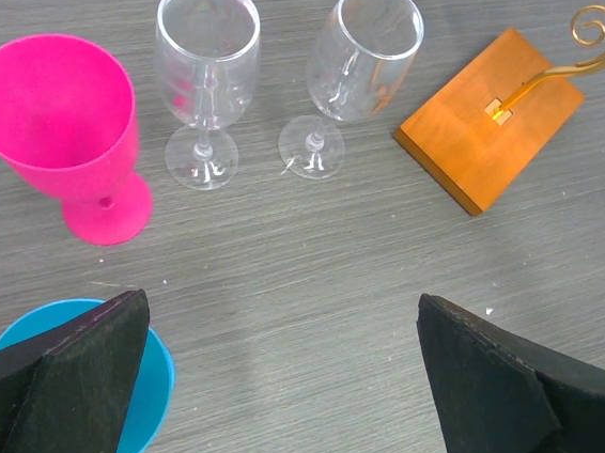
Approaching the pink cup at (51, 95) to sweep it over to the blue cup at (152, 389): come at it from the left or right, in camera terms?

left

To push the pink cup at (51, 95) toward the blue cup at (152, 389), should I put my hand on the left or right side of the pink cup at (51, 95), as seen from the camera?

left

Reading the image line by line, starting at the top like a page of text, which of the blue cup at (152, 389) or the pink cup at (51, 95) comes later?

the blue cup

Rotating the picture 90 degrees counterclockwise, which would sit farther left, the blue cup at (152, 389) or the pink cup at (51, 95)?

the pink cup

